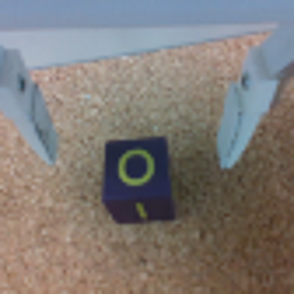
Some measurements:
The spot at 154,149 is three centimetres above the table.
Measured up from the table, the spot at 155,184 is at three centimetres.
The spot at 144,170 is three centimetres above the table.
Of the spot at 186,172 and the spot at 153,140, the spot at 153,140 is higher.
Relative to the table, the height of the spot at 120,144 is three centimetres.
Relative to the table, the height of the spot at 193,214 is zero centimetres.
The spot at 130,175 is three centimetres above the table.
